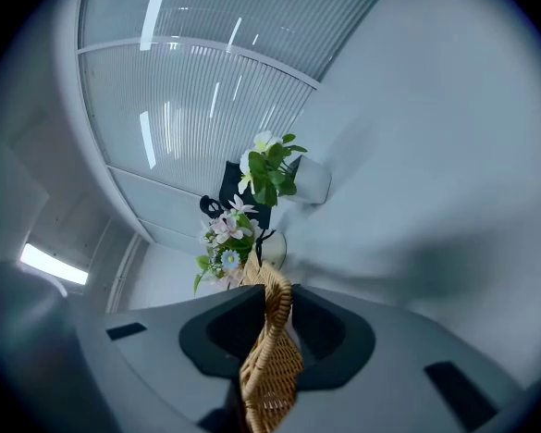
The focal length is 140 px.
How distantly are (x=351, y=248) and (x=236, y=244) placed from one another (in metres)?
0.204

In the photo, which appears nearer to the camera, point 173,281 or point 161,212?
point 161,212

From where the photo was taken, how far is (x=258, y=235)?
30.4 cm

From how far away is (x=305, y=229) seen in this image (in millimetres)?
260

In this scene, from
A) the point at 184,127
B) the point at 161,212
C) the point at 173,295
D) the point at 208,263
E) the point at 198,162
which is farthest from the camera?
the point at 173,295

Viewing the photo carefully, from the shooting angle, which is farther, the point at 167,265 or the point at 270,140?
the point at 167,265

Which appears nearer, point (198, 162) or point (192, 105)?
point (192, 105)

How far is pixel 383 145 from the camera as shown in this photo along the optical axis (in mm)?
131

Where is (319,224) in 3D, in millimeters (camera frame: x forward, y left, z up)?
(223, -81, -13)

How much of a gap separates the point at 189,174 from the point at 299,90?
3.118ft

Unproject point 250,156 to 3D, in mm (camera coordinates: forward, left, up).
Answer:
(172, 27, 77)

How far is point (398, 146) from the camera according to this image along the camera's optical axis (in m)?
0.110

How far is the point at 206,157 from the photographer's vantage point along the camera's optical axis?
2.852ft

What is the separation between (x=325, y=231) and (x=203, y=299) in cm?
18.1

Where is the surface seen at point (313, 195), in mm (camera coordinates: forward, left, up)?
(213, -67, 33)

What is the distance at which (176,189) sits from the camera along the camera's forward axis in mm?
1150

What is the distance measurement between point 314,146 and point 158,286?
3.537 m

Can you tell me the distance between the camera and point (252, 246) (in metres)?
0.291

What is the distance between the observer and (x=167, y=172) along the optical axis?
3.286 feet

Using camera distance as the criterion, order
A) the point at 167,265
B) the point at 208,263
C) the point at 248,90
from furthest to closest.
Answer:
the point at 167,265
the point at 248,90
the point at 208,263

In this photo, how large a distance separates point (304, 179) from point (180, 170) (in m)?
1.127

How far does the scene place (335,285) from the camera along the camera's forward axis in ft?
0.496

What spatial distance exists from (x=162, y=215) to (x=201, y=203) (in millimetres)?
1098
